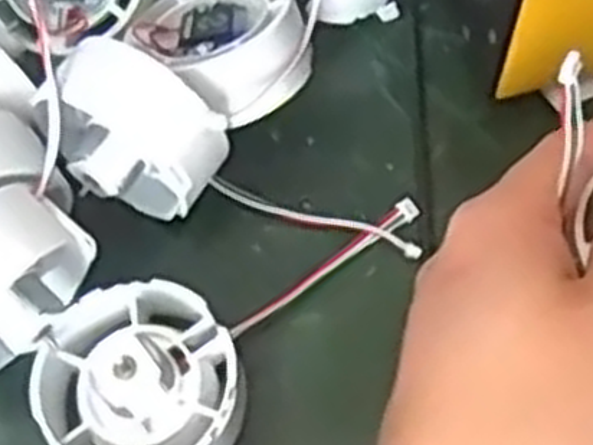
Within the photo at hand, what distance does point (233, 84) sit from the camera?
1.045 feet

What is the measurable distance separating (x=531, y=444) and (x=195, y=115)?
0.132 meters

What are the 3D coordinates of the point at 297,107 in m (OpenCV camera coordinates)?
(0.000, -0.037, 0.355)

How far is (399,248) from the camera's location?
0.327 m

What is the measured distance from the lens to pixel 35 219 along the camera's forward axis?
11.78 inches

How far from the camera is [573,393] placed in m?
0.230

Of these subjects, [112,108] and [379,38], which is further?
[379,38]

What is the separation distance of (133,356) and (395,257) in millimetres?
88

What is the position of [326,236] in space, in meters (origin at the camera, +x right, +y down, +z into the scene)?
(0.009, 0.004, 0.337)

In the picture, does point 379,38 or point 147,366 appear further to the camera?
point 379,38

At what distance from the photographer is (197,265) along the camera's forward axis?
13.15 inches

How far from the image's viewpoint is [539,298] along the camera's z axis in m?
0.239

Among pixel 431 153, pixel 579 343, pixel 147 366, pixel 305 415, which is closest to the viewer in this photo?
pixel 579 343

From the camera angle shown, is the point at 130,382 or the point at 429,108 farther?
the point at 429,108

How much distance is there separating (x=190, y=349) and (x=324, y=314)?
0.043 meters

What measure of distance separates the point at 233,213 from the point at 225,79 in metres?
0.044

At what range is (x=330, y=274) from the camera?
32.8 centimetres

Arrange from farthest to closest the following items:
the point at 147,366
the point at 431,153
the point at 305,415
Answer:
the point at 431,153
the point at 305,415
the point at 147,366

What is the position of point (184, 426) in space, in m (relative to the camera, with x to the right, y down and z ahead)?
(-0.030, 0.054, 0.295)

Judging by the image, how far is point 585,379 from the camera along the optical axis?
231 millimetres

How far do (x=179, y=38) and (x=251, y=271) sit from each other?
73 millimetres

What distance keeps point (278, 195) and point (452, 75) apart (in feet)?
0.231

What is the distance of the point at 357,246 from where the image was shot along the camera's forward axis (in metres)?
0.330
